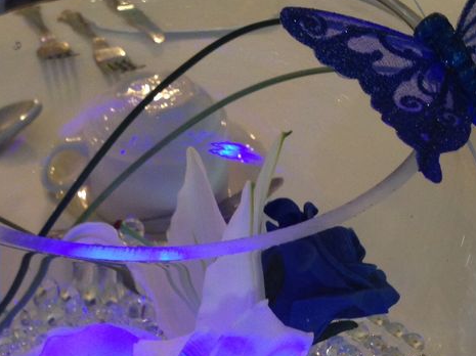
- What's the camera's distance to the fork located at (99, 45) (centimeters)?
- 106.4 centimeters
